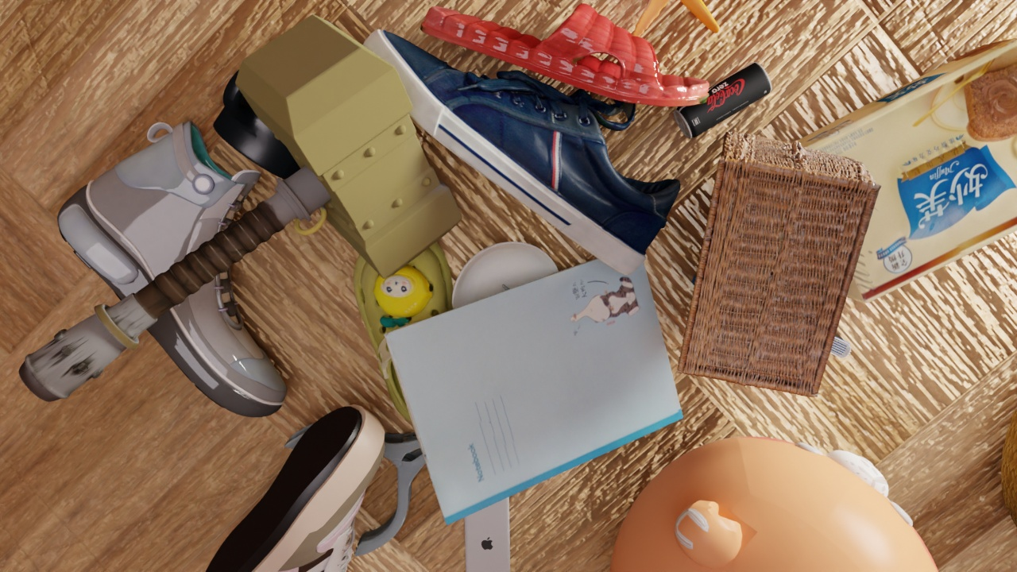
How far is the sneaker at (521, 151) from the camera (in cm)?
60.5
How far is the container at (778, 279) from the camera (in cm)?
60.1
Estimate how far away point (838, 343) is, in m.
0.684
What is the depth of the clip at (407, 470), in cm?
72.0
